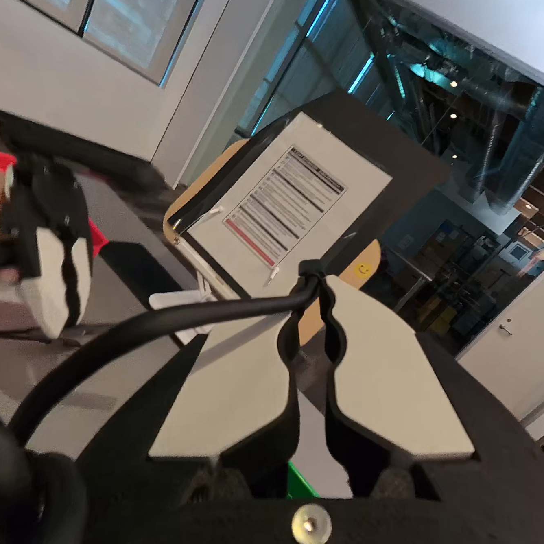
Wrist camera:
How far into the scene is the printed page at (x=298, y=202), counting from the camera? Say it as you would aloud.
twenty-one inches
hey which is further back, point (x=111, y=428) or point (x=541, y=276)
point (x=541, y=276)
What's the depth of point (x=34, y=417) in this frame? Say it as you would aloud.
three inches
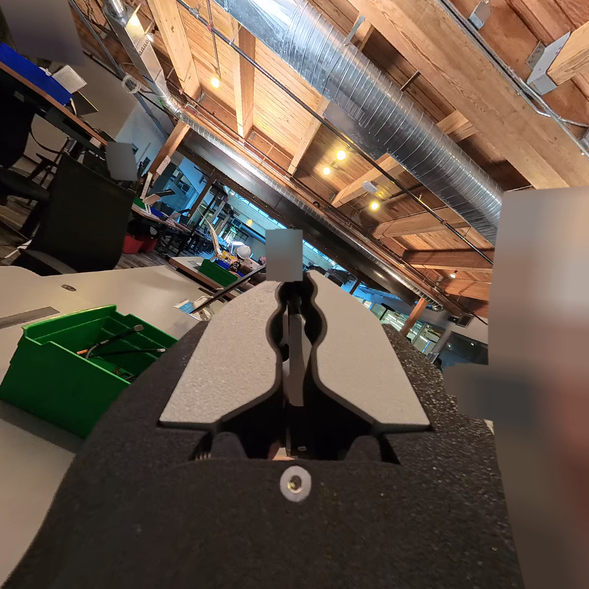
How far into the scene is the grey table at (x=19, y=478), counting from the camera? Say it as you would aloud.
eleven inches
hey which is further back, point (x=165, y=435) or the thin grey hub at (x=296, y=356)
the thin grey hub at (x=296, y=356)
What's the depth of the green bin at (x=64, y=373) in this frame? Say it as you would aloud.
fourteen inches
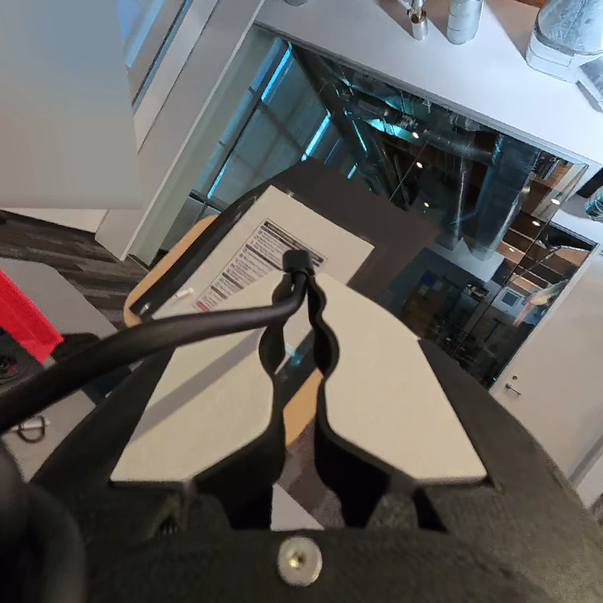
How far into the scene is point (x=165, y=424), counting from the camera? Say it as you would aloud.
three inches
hey which is further back, point (x=536, y=119) or point (x=528, y=272)
point (x=528, y=272)
What's the depth of point (x=198, y=294) in this frame? Say it as you would aloud.
twenty-three inches
